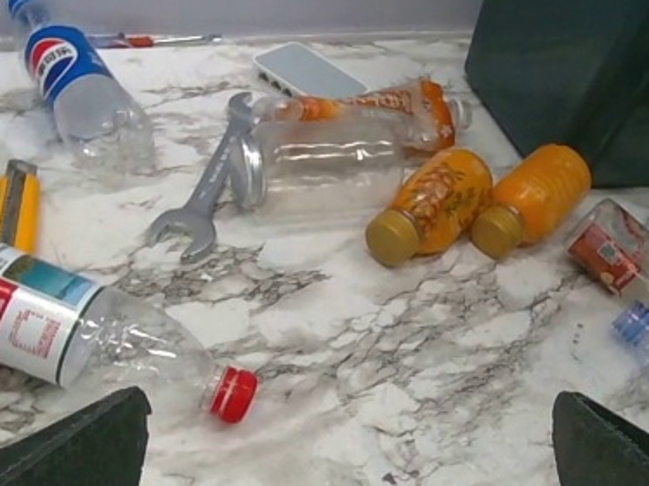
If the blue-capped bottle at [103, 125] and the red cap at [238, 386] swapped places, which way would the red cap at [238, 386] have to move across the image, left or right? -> Left.
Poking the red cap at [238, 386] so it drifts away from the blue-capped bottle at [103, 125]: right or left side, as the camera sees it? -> Left.
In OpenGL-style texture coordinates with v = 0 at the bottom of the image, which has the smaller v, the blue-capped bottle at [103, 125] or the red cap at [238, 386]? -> The red cap.
